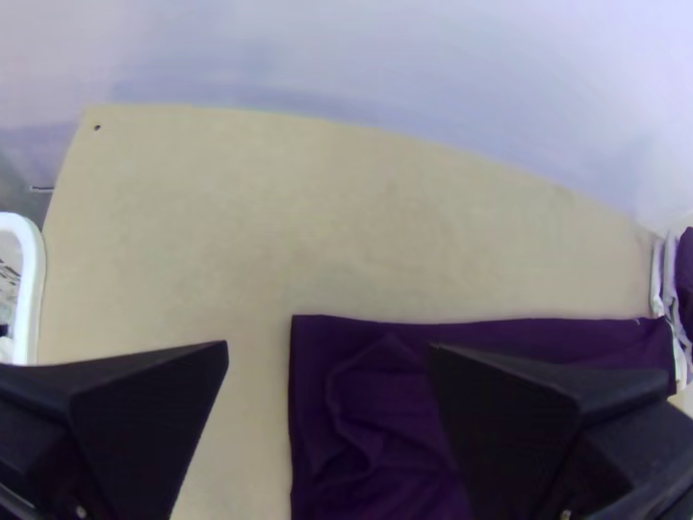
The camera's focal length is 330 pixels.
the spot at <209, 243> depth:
236 millimeters
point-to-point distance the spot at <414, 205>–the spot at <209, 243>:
185 millimeters
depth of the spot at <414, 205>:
305 millimeters
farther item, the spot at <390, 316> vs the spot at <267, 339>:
the spot at <390, 316>
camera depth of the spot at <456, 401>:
86 millimeters
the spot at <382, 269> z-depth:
273 millimeters
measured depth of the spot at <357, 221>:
280 millimeters
